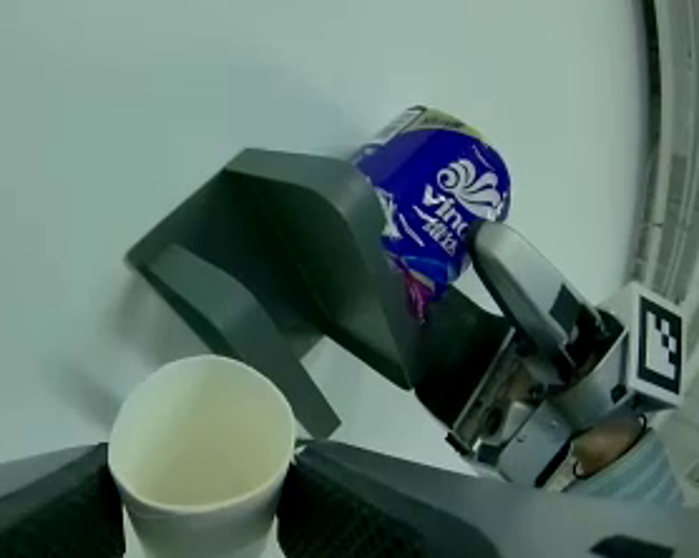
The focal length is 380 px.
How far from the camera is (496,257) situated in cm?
21.4

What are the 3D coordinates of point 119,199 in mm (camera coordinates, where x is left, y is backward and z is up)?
(117, -170, 43)

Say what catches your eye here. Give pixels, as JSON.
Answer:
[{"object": "old cardboard core", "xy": [199, 473]}]

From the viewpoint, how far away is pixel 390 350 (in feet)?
0.789

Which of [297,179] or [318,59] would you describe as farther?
[318,59]

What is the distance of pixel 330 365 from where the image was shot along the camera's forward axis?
0.345 meters

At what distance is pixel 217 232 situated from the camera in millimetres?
217

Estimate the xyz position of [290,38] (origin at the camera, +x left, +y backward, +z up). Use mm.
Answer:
(27, -214, 150)

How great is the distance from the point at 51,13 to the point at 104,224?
0.113 metres

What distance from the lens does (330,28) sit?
9.18 inches

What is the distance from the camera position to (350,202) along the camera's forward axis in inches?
6.29

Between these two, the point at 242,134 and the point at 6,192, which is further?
the point at 242,134

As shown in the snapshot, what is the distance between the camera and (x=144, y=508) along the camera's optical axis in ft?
0.209

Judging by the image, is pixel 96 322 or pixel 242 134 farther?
pixel 242 134

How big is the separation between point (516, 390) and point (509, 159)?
0.314m

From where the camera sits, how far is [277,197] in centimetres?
19.4

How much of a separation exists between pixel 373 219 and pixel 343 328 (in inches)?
5.74

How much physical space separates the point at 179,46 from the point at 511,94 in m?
0.396
